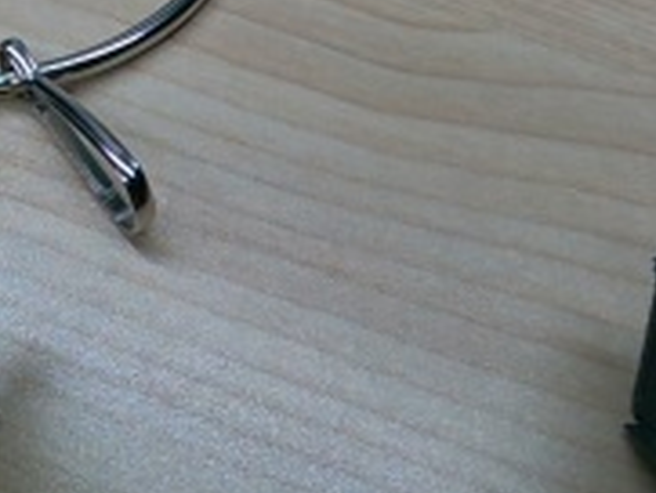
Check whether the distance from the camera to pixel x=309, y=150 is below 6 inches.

Yes.

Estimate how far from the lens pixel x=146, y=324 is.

4.2 inches.

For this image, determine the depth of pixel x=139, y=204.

4.3 inches.

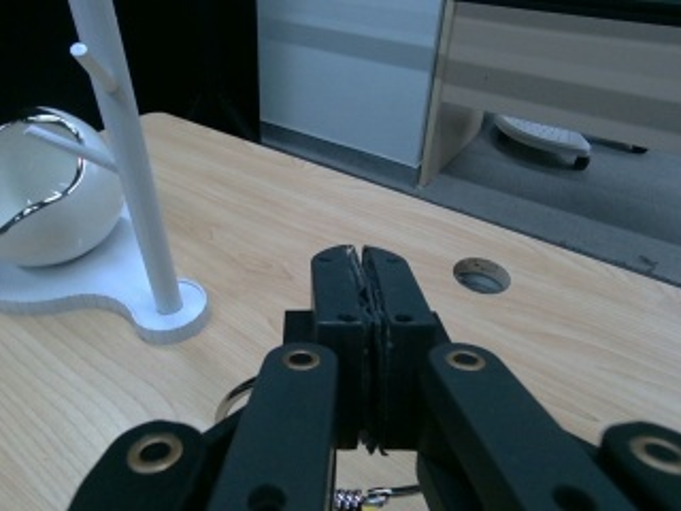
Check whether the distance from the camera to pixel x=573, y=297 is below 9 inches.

No.

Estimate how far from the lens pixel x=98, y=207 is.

14.4 inches.

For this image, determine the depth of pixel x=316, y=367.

2.7 inches.

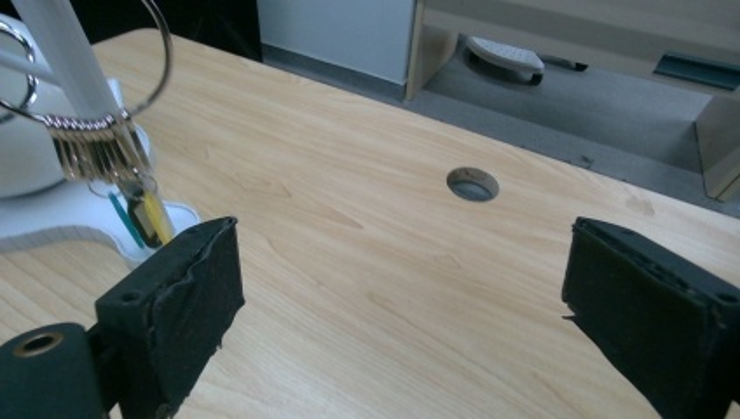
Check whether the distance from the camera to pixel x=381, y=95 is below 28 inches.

No.

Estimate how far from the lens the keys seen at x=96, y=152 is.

8.0 inches.

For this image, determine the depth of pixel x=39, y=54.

10.2 inches.

